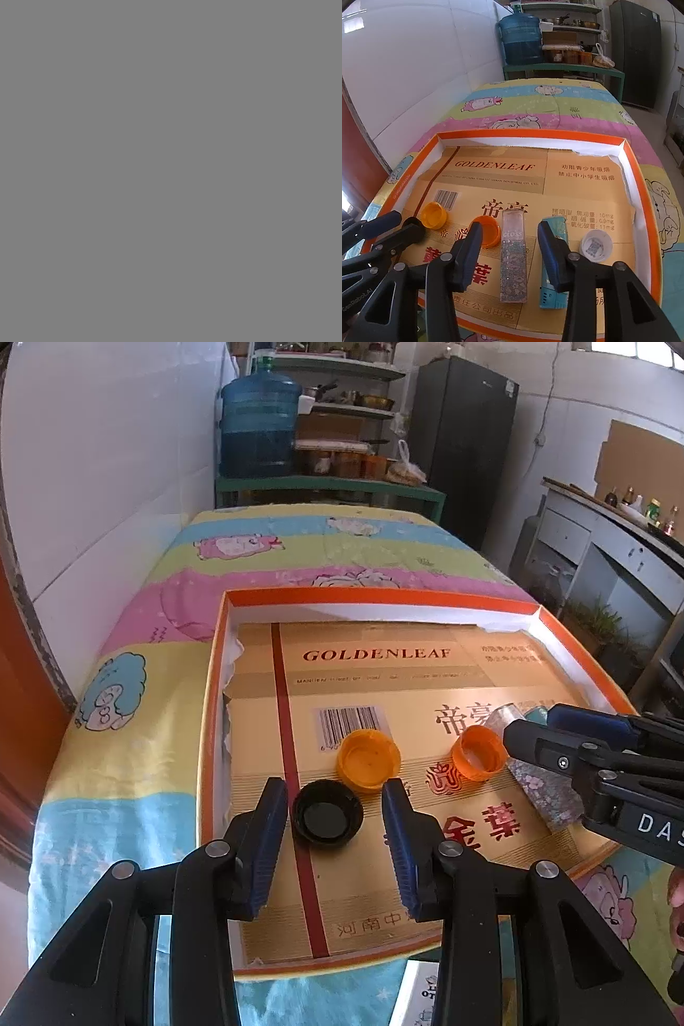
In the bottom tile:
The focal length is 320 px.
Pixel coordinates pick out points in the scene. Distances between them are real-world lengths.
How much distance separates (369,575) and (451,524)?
2.103 m

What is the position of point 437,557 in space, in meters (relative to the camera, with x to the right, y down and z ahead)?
(0.140, -0.186, 0.436)

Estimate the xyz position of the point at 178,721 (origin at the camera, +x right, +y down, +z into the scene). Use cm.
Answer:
(-9.3, 2.0, 16.9)

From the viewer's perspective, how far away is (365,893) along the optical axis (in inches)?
4.54

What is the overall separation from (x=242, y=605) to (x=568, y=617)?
4.748 ft

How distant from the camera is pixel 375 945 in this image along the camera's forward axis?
9.8 cm

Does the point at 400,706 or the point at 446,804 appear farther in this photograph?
the point at 400,706

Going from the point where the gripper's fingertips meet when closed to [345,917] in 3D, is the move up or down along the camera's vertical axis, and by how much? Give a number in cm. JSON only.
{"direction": "down", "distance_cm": 5.2}

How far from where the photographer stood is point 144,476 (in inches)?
11.16

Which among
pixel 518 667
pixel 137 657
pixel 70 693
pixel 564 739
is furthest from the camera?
pixel 518 667

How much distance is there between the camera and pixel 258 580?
1.014ft

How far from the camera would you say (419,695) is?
20.0 centimetres

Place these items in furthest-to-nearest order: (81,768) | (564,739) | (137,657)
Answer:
(137,657), (81,768), (564,739)

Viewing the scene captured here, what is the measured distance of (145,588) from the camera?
0.964 feet

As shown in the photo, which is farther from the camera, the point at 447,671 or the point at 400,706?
the point at 447,671

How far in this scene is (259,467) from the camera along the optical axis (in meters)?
0.879

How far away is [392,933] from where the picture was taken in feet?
0.336

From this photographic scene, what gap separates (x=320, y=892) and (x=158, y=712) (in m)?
0.136

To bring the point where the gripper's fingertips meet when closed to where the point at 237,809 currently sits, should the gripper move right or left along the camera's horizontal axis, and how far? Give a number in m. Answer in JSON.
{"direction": "left", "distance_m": 0.044}

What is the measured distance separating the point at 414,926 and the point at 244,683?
0.158 m

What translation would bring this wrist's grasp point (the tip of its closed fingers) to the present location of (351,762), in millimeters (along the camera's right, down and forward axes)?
(7, -5, 22)

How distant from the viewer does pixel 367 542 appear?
1.431ft

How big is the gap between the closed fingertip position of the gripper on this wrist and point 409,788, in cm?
4.5

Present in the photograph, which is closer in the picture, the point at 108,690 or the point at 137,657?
the point at 108,690

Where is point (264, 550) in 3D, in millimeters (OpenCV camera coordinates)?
(-97, -170, 378)

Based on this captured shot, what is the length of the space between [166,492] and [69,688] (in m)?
0.372

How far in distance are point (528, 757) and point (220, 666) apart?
168 mm
